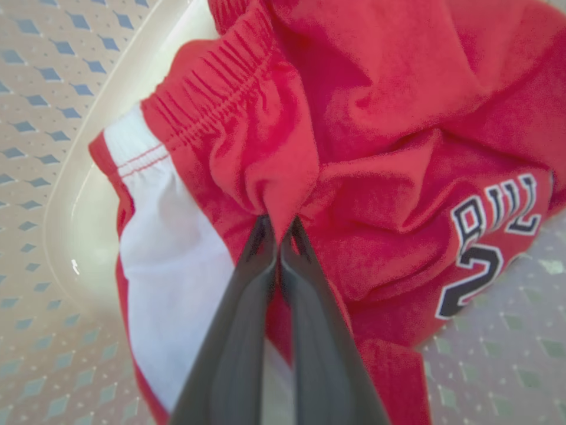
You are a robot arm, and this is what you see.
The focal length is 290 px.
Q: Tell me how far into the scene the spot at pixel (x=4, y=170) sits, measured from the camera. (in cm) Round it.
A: 11 centimeters.
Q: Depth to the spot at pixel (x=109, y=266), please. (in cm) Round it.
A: 15 centimeters.
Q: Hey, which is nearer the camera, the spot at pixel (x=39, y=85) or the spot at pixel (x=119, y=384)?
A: The spot at pixel (x=39, y=85).
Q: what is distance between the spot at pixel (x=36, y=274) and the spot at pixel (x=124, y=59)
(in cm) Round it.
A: 11 centimeters.
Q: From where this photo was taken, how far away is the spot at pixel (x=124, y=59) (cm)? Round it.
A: 13 centimeters.
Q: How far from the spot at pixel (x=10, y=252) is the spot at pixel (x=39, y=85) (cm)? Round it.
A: 7 centimeters.
